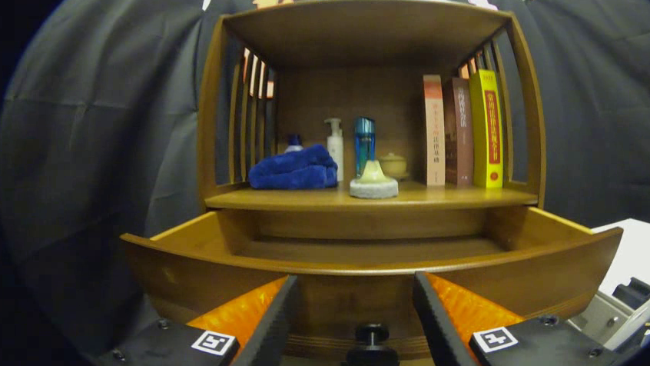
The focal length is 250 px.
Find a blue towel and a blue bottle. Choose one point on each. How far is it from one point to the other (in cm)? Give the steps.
Blue towel: pixel (300, 168), depth ≈ 51.4 cm
Blue bottle: pixel (365, 124), depth ≈ 63.5 cm
Offset in the image plane ≈ 19.5 cm
Depth offset = 63.5 − 51.4 = 12.1 cm
Straight-line distance = √(offset in the image plane² + depth offset²) = √(19.5² + 12.1²) = 22.9 cm
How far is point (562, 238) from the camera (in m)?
0.24
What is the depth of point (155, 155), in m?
0.80
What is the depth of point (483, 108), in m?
0.46
